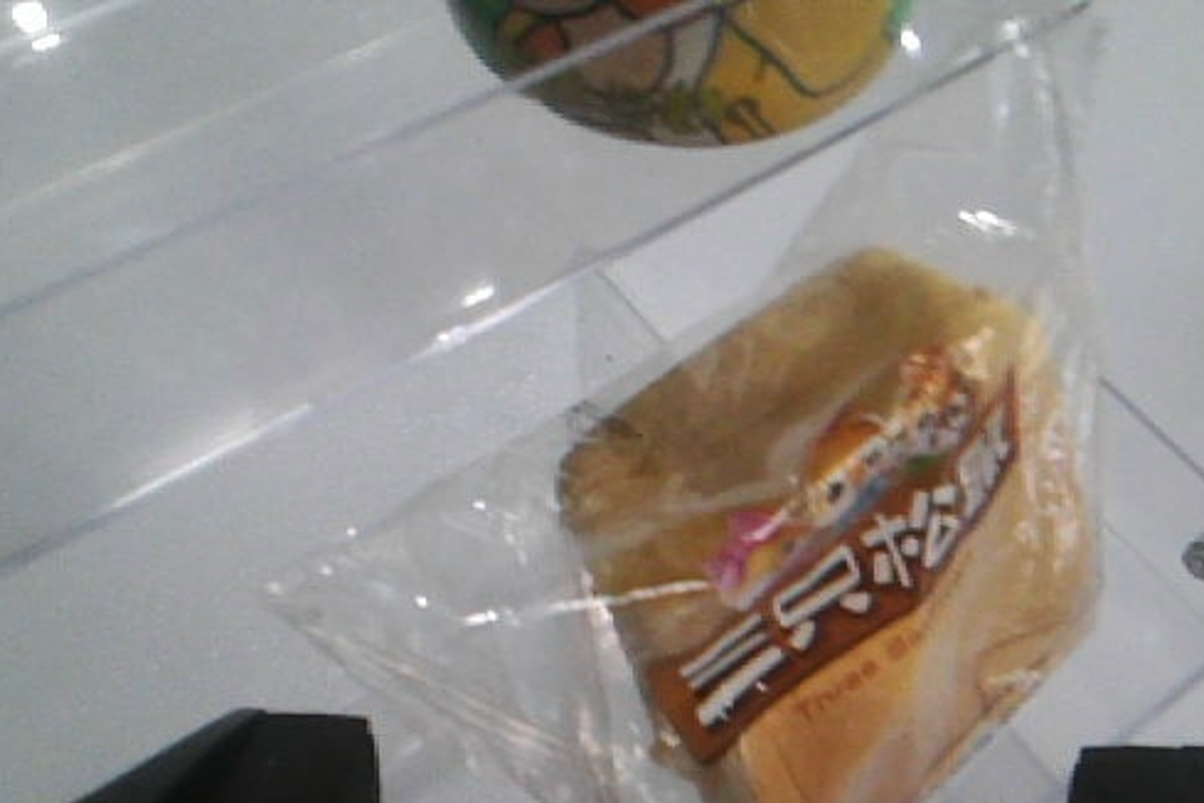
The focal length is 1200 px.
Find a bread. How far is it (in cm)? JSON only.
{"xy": [830, 523], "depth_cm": 14.6}
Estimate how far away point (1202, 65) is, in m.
0.470
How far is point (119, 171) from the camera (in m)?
0.405
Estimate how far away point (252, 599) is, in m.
0.331
